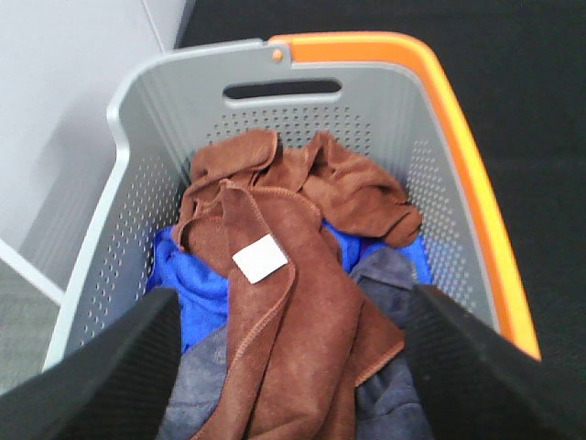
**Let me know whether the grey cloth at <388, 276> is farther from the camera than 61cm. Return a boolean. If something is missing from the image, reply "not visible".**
False

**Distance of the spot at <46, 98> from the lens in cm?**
Around 46.3cm

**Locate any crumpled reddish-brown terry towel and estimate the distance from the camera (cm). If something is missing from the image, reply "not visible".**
<302, 321>, 32.9cm

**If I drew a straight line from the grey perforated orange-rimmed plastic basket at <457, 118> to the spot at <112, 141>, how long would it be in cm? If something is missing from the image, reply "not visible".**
Around 43.3cm

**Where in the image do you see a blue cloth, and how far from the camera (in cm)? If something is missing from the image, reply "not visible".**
<197, 293>, 37.7cm

